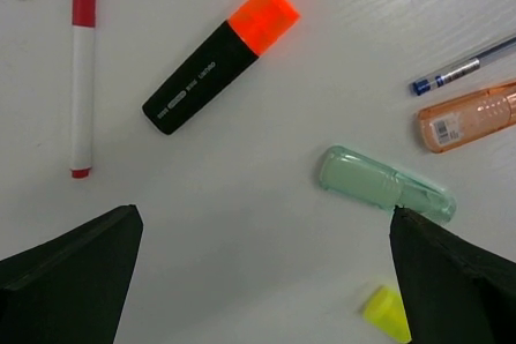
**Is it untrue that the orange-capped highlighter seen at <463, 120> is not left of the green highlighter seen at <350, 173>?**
no

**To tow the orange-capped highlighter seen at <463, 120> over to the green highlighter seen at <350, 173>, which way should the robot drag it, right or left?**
left

